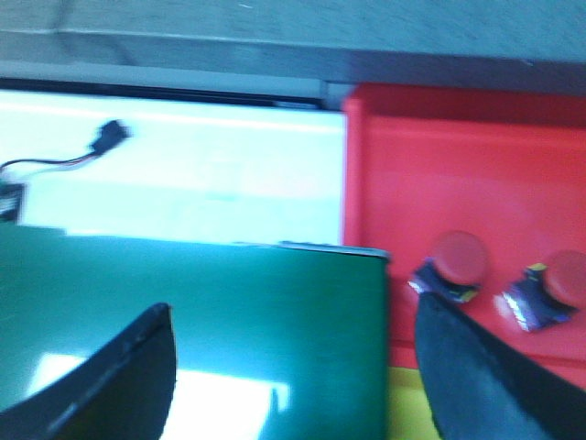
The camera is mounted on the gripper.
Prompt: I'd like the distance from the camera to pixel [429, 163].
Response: About 41.5 centimetres.

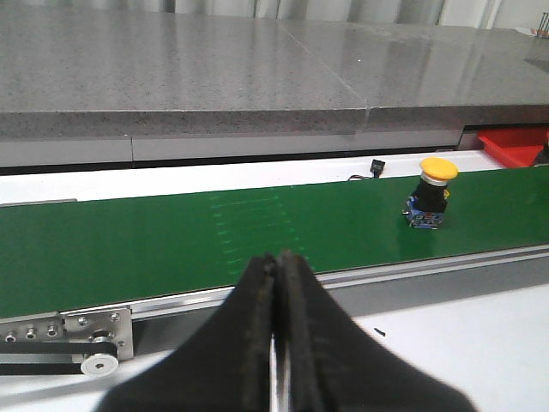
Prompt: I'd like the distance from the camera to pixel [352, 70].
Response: About 85.1 centimetres.

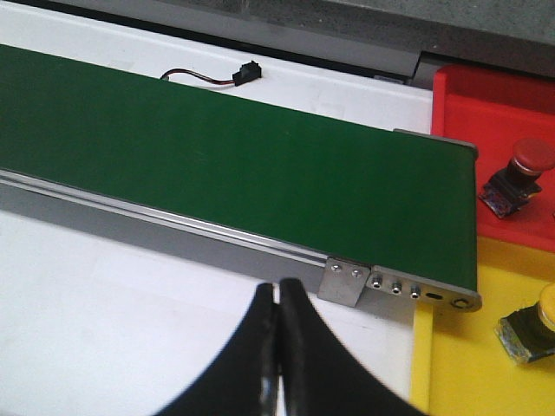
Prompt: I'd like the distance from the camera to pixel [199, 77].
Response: About 52.7 centimetres.

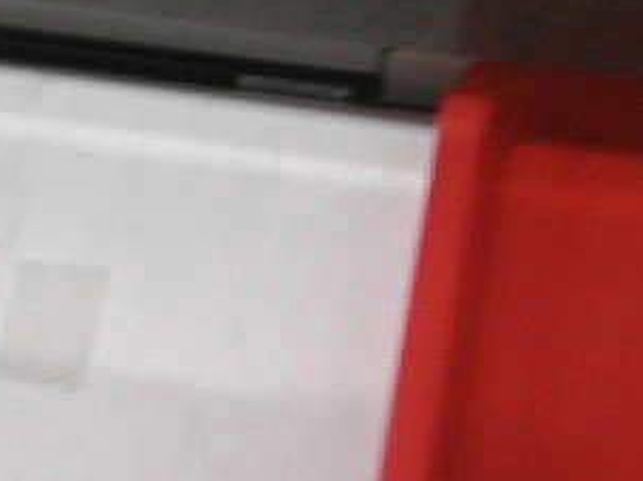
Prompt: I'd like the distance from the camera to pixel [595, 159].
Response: About 34.1 centimetres.

